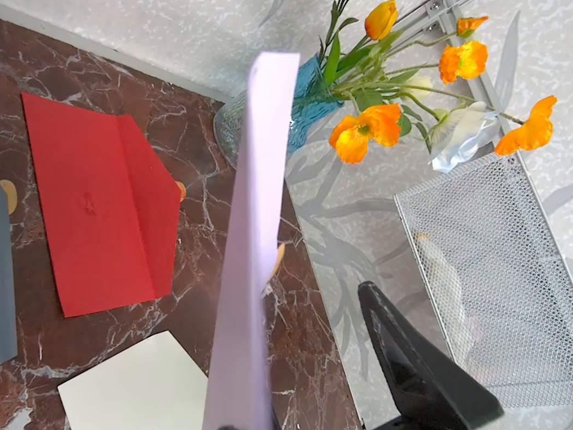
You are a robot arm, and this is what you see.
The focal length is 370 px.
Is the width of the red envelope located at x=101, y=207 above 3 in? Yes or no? Yes
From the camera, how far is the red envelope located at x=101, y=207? Approximately 40.6 cm
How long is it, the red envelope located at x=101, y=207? Approximately 22.0 cm
